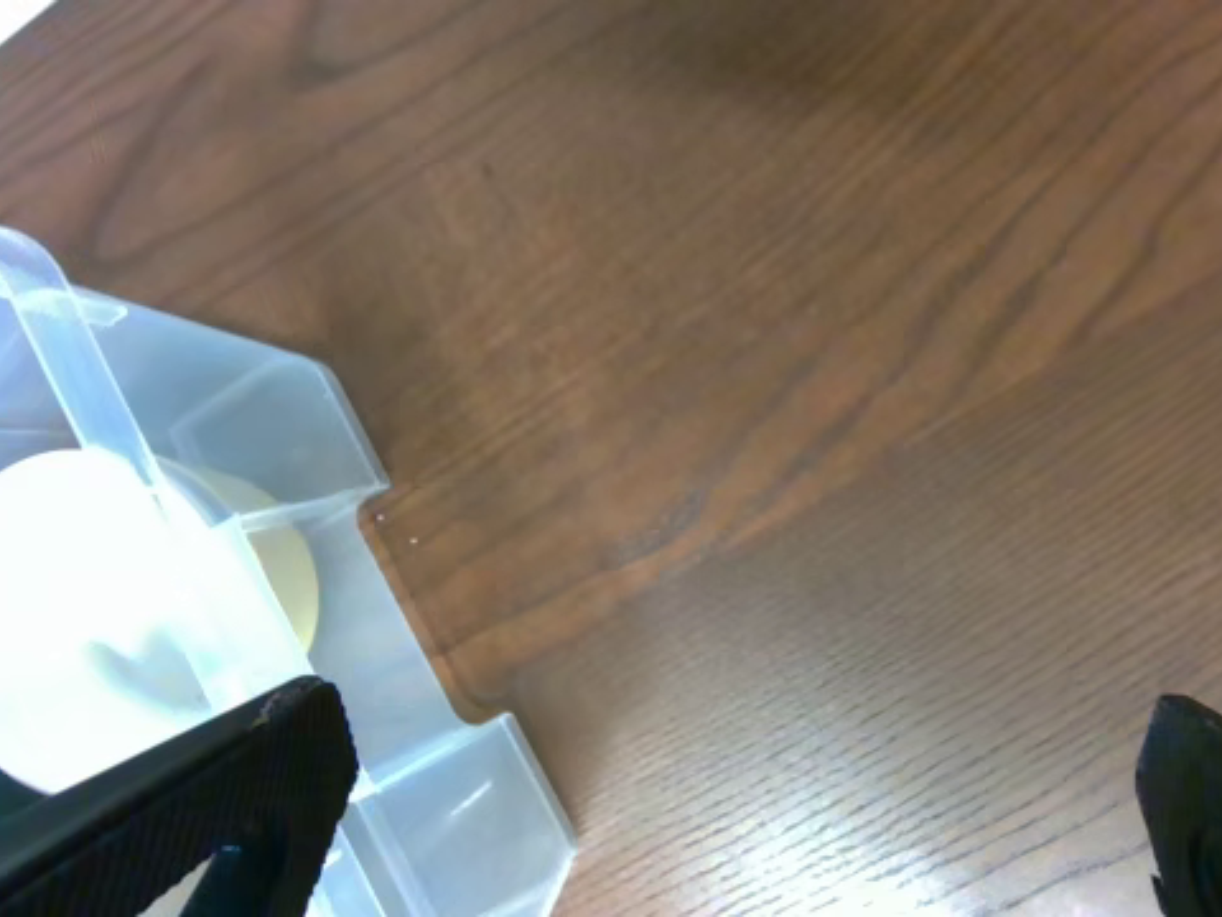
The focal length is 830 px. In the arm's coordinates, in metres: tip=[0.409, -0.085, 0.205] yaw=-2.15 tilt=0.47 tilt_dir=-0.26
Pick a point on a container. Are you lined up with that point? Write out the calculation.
Container: pixel (64, 370)
Going straight down, the gripper lands at: (827, 556)
Offset right in the image ≈ -0.187 m
Offset up in the image ≈ 0.057 m
Image right, in the arm's axes = (cos(yaw), sin(yaw)) = (cos(-2.15), sin(-2.15)) = (-0.547, -0.837)
Image up, in the arm's axes = (-sin(yaw), cos(yaw)) = (0.837, -0.547)
Move = offset right × image right + offset up × image up = -0.187 × (-0.547, -0.837) + 0.057 × (0.837, -0.547) = (0.150, 0.125) m
New position = tip + move = (0.409, -0.085) + (0.150, 0.125) = (0.559, 0.040) m
Distance to move = √(0.150² + 0.125²) = 0.195 m
Lined up (within 0.02 m)? 0.195 ≥ 0.02, so no
